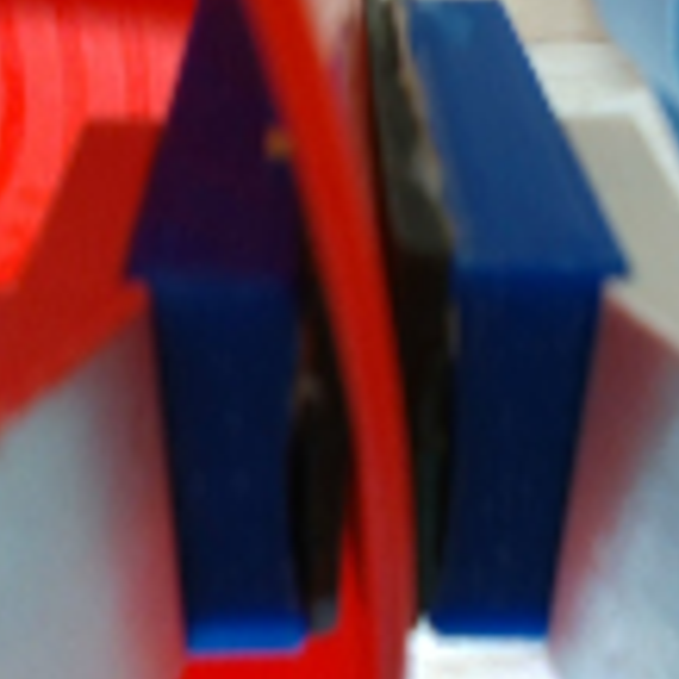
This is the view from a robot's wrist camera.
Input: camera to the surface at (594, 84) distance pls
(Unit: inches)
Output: about 14.7 in
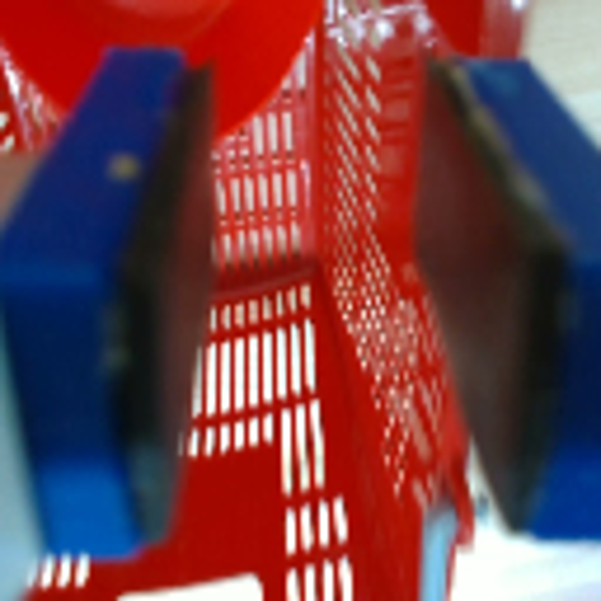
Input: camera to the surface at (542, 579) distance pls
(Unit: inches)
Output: about 16.4 in
